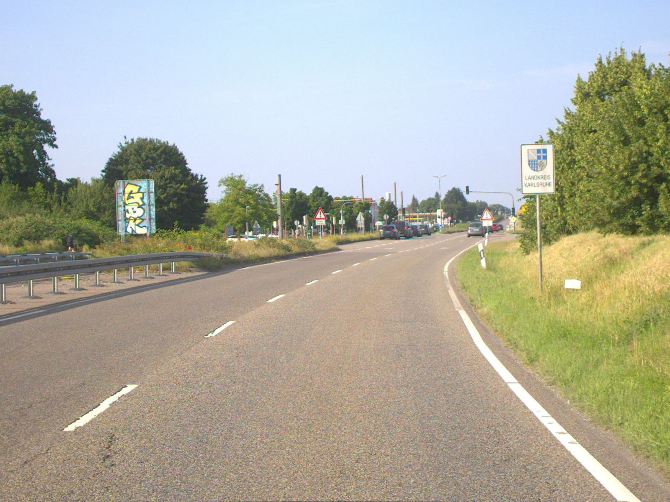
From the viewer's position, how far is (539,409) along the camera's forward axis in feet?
39.5

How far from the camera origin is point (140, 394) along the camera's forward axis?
12674mm

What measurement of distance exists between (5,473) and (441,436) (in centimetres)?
331

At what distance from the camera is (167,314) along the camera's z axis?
2351 cm

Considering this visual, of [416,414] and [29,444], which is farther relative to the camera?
[416,414]

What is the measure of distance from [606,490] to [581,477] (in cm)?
39

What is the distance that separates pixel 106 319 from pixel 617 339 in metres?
8.98

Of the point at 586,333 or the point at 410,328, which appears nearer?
the point at 586,333

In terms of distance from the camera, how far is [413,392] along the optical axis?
13.1 metres

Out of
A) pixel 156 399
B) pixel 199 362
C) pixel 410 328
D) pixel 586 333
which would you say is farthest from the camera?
pixel 410 328

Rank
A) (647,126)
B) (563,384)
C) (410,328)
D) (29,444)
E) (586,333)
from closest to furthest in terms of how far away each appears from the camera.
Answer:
(29,444) → (563,384) → (586,333) → (410,328) → (647,126)

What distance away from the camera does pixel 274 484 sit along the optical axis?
839 cm

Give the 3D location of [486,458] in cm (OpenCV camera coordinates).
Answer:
(101, 137, 954)

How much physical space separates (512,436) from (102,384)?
4544mm

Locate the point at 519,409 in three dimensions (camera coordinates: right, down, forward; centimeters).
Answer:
(154, 132, 1201)

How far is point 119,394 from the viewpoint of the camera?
12.6m

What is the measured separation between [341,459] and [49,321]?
13.4 meters

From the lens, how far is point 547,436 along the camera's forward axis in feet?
34.5

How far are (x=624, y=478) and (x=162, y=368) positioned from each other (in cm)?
702

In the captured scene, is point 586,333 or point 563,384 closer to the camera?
point 563,384

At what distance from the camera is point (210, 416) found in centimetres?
1148

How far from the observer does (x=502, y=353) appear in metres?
17.3

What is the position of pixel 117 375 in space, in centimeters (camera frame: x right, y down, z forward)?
(-218, 124, 1439)
